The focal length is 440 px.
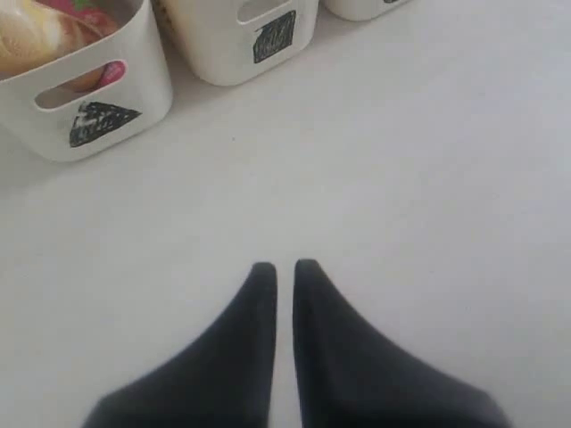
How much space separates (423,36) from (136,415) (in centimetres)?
56.2

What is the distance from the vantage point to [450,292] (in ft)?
1.327

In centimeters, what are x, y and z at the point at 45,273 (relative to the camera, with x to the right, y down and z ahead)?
(-22.5, 7.5, 42.1)

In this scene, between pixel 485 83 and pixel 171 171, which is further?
pixel 485 83

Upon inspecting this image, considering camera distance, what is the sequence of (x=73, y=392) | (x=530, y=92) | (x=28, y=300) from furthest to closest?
1. (x=530, y=92)
2. (x=28, y=300)
3. (x=73, y=392)

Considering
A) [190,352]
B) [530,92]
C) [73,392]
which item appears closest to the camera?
[190,352]

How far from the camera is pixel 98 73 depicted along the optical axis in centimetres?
40.7

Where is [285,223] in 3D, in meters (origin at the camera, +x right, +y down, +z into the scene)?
(0.003, 0.029, 0.437)

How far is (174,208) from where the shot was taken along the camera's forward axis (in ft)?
1.466

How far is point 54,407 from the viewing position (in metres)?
0.371

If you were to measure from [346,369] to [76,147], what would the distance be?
442 millimetres

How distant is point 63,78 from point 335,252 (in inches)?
10.99

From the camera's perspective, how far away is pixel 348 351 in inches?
2.85

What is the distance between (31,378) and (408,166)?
0.402m

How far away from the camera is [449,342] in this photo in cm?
38.6

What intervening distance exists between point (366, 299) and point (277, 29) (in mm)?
286

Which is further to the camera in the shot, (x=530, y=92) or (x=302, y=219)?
(x=530, y=92)

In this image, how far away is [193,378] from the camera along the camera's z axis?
0.063 m

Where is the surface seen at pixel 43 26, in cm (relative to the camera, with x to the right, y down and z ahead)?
(-20.4, -14.3, 37.7)

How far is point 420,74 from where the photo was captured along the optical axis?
0.511m

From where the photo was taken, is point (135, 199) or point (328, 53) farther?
point (328, 53)

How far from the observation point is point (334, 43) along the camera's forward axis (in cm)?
53.5

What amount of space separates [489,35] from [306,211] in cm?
32.0
